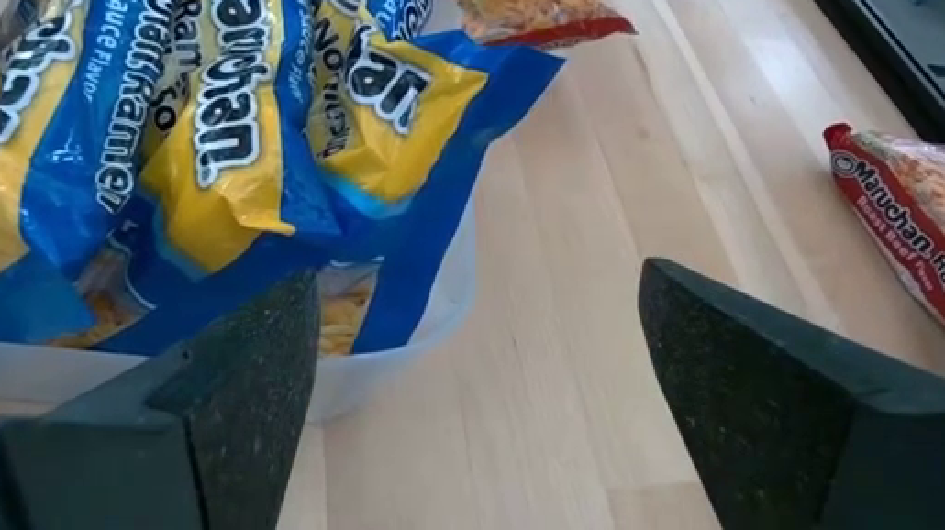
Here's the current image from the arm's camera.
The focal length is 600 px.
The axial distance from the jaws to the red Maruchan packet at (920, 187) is 0.166 meters.
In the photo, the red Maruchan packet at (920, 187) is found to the right of the gripper.
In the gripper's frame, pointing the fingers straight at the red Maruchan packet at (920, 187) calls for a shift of 0.229 meters to the right and 0.036 meters down.
